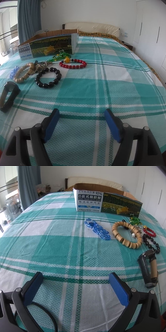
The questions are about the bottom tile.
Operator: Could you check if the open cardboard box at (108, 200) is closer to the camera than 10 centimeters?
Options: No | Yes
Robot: No
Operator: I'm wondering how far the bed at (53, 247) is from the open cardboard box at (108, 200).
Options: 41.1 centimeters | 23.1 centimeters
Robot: 23.1 centimeters
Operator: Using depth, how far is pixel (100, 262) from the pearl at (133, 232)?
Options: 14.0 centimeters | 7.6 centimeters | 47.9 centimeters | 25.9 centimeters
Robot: 14.0 centimeters
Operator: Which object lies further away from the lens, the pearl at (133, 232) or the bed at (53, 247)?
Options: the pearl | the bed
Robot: the pearl
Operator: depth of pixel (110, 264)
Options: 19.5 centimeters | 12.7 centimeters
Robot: 12.7 centimeters
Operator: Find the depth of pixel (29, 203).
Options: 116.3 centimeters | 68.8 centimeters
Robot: 116.3 centimeters
